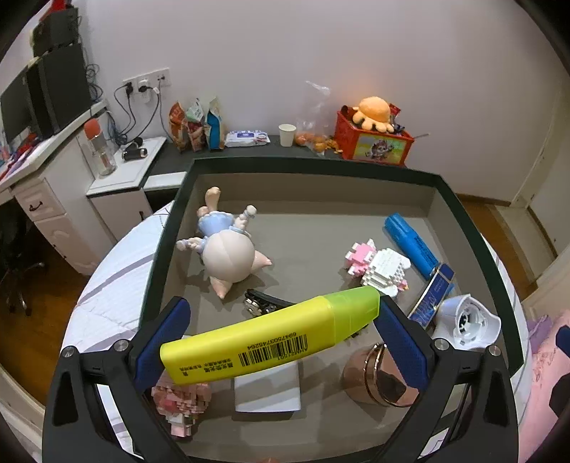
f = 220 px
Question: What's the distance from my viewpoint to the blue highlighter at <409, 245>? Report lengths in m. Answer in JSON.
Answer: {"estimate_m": 0.197}

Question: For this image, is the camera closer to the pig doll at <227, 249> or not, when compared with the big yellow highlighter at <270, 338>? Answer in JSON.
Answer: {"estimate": false}

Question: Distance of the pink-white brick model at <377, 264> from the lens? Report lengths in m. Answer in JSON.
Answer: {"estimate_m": 0.163}

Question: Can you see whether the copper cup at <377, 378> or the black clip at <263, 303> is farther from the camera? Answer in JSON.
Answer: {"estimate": "black clip"}

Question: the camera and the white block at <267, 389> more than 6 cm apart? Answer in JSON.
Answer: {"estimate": true}

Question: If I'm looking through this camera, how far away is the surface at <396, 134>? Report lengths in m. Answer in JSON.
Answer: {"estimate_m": 0.852}

